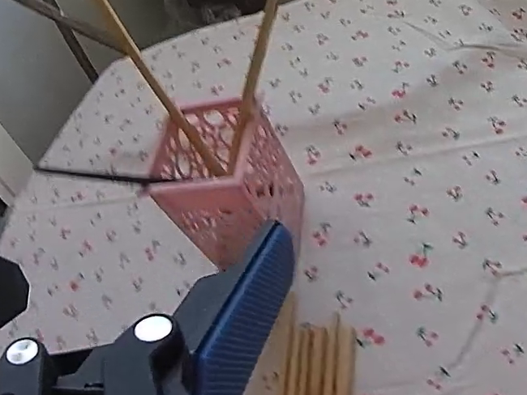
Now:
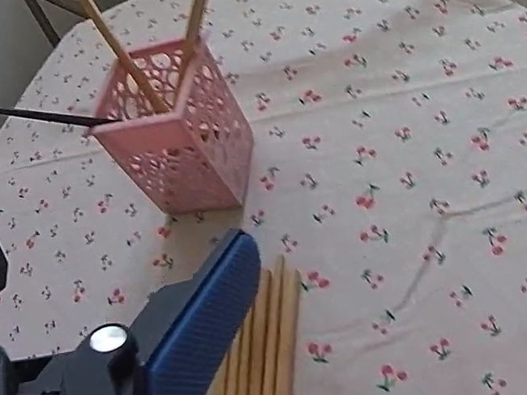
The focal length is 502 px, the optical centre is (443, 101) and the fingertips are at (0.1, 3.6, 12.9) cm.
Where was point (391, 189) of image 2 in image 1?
[444, 248]
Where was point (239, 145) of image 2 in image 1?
[292, 200]
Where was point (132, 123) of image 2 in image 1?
[188, 184]
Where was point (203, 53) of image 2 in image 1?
[258, 113]
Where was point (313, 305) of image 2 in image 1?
[368, 361]
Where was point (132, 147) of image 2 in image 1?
[186, 205]
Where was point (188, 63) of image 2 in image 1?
[245, 125]
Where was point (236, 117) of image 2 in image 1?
[288, 173]
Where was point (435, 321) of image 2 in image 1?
[488, 378]
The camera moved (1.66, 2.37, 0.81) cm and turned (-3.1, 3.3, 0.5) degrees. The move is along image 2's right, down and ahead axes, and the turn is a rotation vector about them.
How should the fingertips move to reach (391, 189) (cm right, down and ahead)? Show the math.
In image 1: (444, 248)
Lens distortion: too large to triangulate
Depth ~ 32.2 cm
Right of the camera ~ -3.4 cm
Down from the camera ~ 5.8 cm
From the fingertips = (right, down, depth) - fingertips = (-3.4, 5.8, 32.2) - (0.1, 3.6, 12.9) = (-3.5, 2.2, 19.3) cm
Between the fingers? no
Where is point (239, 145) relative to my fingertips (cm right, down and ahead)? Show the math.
In image 1: (292, 200)
Lens distortion: too large to triangulate
Depth ~ 33.6 cm
Right of the camera ~ -14.6 cm
Down from the camera ~ 3.1 cm
From the fingertips = (right, down, depth) - fingertips = (-14.6, 3.1, 33.6) - (0.1, 3.6, 12.9) = (-14.7, -0.5, 20.7) cm
Between the fingers? no
